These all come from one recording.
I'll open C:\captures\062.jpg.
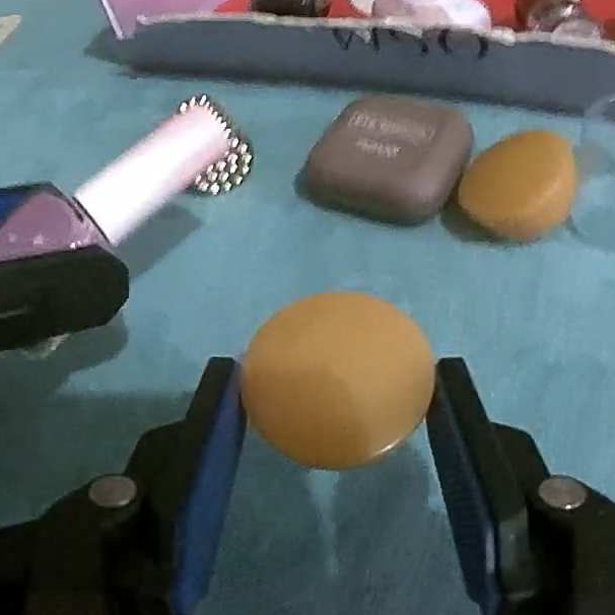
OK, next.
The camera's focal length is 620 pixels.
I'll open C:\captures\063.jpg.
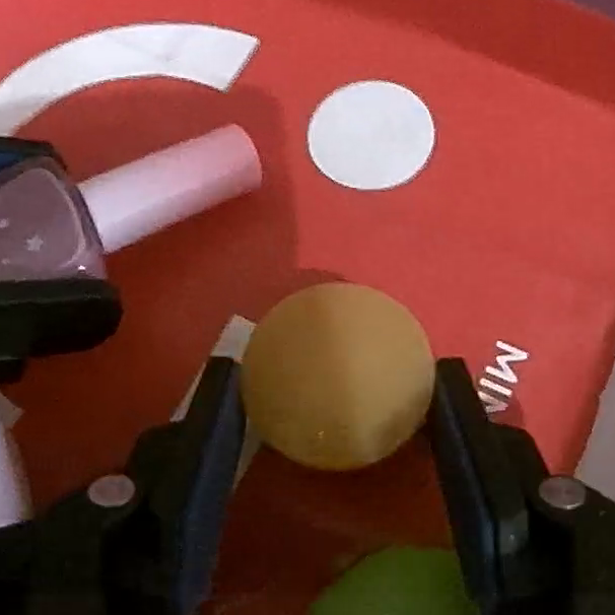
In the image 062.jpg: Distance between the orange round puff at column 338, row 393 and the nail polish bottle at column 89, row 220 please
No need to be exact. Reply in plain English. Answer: The segment joining the orange round puff at column 338, row 393 and the nail polish bottle at column 89, row 220 has a length of 72 millimeters.
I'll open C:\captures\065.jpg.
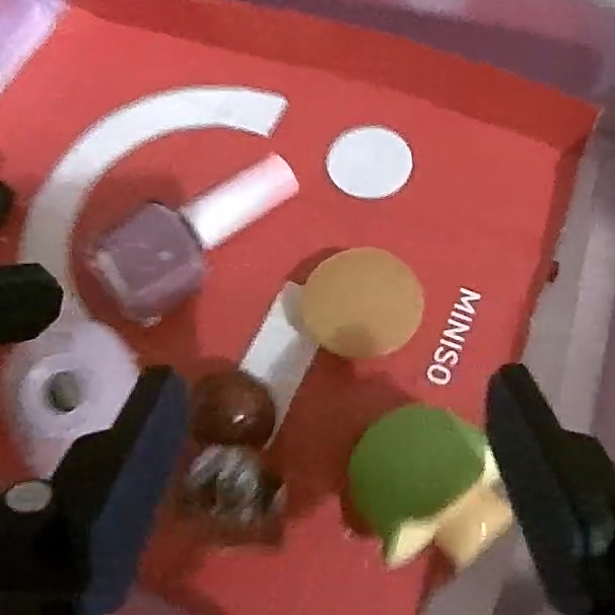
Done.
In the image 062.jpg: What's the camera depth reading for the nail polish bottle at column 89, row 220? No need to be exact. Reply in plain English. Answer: The camera is separated from the nail polish bottle at column 89, row 220 by 139 millimeters.
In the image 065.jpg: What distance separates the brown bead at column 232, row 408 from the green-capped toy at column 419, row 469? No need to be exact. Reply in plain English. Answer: The distance from the brown bead at column 232, row 408 to the green-capped toy at column 419, row 469 is 56 millimeters.
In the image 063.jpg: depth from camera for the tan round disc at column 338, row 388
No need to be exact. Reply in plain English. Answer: Measured from the camera, the tan round disc at column 338, row 388 is 113 millimeters away.
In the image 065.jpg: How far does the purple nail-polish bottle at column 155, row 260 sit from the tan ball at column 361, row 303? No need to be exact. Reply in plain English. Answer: Going straight from the tan ball at column 361, row 303 to the purple nail-polish bottle at column 155, row 260 covers 69 millimeters.
